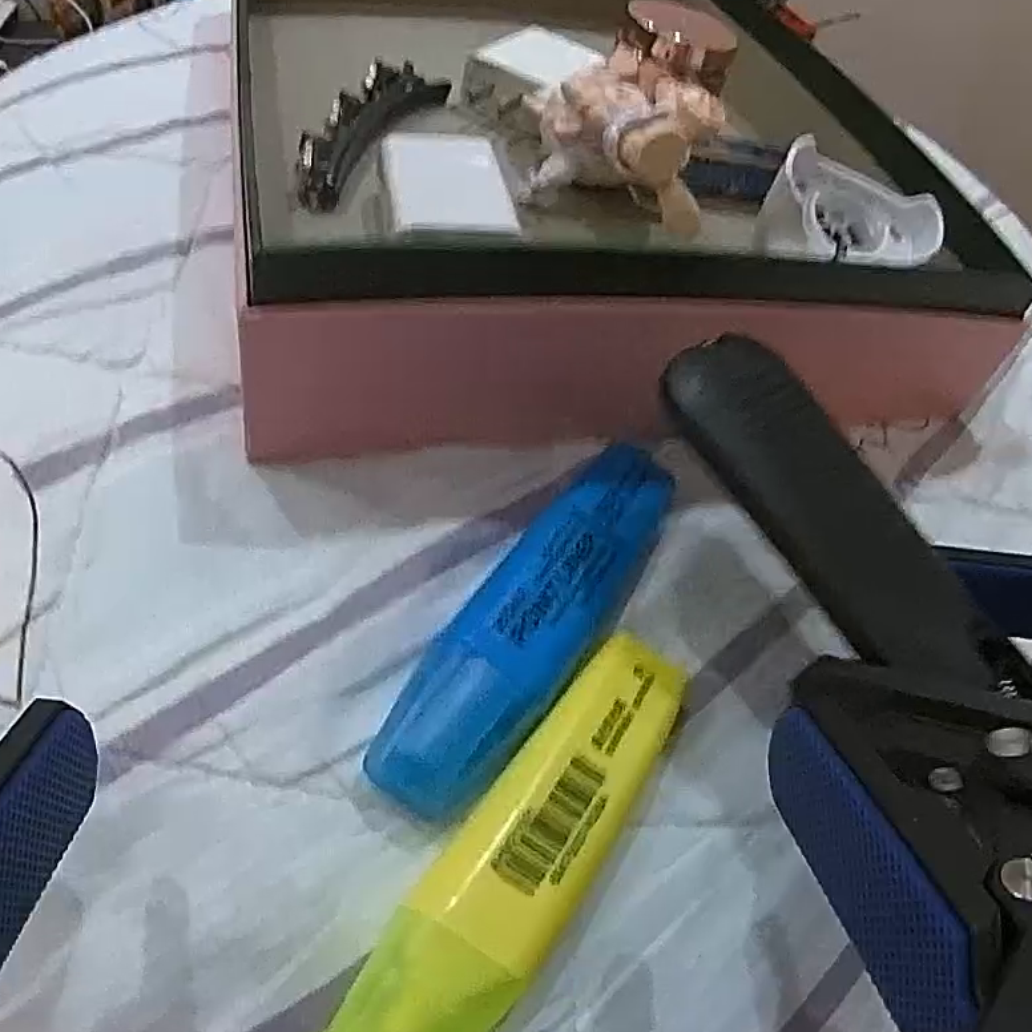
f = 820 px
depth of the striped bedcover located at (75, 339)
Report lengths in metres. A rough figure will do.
0.20 metres
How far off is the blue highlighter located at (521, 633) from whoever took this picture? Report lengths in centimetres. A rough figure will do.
16 centimetres
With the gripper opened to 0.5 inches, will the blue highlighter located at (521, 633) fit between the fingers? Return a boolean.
false
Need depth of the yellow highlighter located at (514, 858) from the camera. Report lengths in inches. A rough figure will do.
5 inches
